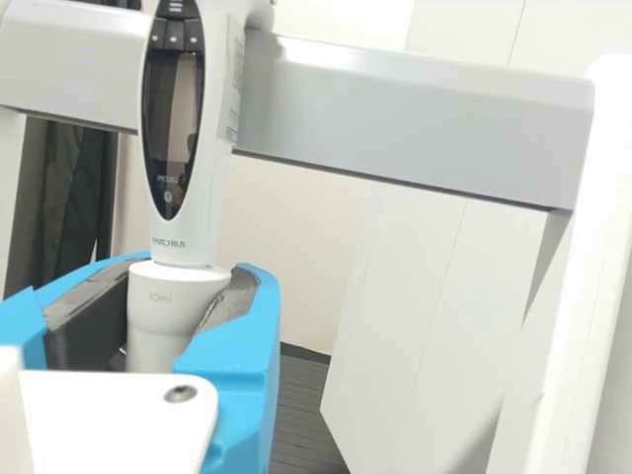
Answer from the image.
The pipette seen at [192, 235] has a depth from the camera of 0.111 m.
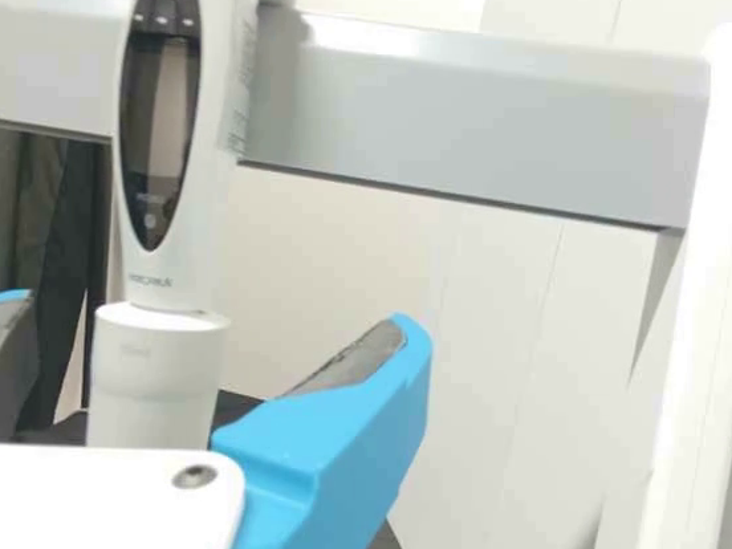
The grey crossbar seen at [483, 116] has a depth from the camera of 0.172 m.
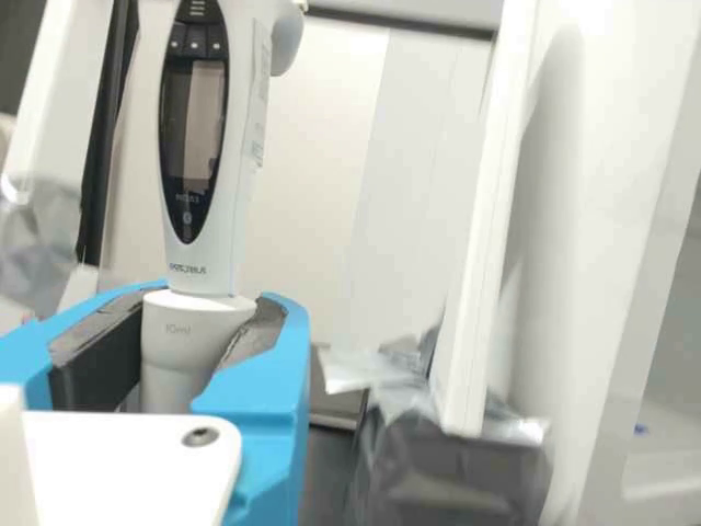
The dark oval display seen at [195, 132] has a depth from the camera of 0.103 m.
